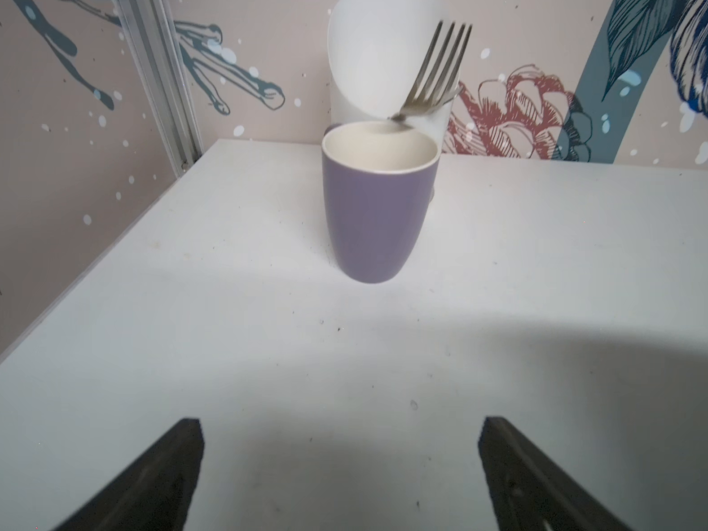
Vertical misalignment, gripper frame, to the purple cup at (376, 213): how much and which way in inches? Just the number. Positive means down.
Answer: -0.9
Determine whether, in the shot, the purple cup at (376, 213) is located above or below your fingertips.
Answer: above
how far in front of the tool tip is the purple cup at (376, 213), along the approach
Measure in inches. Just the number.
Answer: 5.1
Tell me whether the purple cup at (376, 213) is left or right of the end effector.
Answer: right
